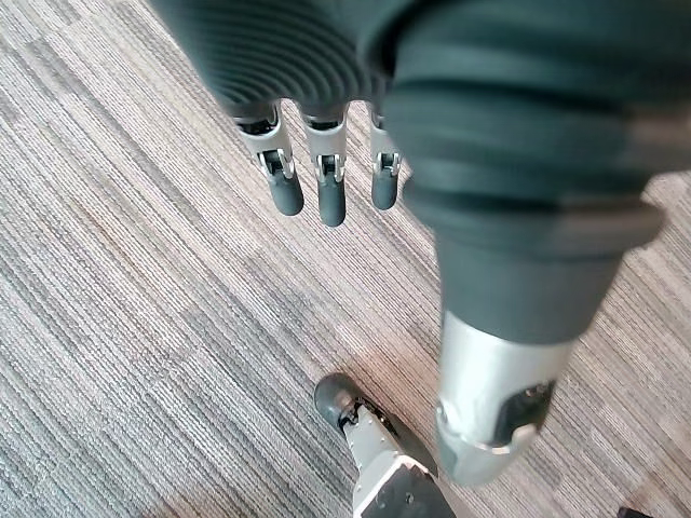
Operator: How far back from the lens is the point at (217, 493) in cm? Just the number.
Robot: 38.9
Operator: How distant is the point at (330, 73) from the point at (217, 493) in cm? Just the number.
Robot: 47.3
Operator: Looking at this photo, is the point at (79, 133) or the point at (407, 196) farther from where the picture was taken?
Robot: point at (79, 133)
